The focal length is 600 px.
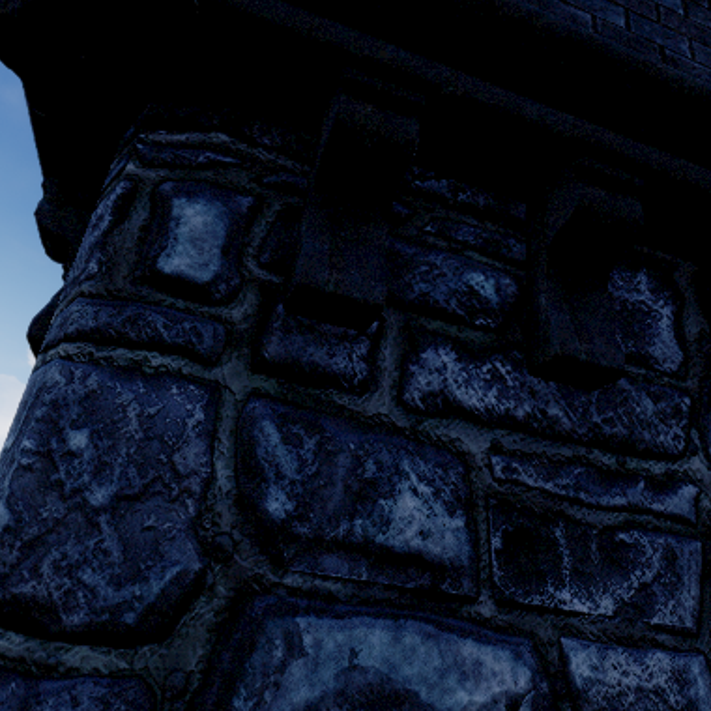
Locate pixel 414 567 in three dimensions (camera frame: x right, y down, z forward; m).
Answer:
(0.19, 0.68, 1.97)

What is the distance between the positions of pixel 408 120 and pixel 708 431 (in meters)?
1.84

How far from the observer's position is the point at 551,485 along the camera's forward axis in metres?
2.23

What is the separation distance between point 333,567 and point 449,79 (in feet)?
5.82

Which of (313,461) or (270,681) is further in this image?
(313,461)

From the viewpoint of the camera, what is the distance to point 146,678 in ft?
5.38

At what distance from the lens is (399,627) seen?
74.5 inches

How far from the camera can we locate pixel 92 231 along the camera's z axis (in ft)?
7.52

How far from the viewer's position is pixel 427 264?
94.3 inches

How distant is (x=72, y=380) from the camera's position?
191 centimetres

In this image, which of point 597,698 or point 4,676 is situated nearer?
point 4,676

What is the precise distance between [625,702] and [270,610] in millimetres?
1250

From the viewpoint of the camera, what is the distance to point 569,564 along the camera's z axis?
2.15 meters

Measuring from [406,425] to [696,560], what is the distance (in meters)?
1.28

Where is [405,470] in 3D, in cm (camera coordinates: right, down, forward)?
(17, 39, 207)

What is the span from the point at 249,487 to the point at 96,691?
0.63 meters

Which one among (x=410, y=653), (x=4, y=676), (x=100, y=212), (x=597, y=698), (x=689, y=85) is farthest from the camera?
(x=689, y=85)

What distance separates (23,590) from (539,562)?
160 cm

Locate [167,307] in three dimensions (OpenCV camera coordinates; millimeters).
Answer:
(-621, -161, 1991)

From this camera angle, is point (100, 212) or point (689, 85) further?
point (689, 85)

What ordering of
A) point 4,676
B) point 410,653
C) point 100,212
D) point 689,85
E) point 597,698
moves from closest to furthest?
point 4,676 < point 410,653 < point 597,698 < point 100,212 < point 689,85

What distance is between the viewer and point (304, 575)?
1.85 meters

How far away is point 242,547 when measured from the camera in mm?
1822
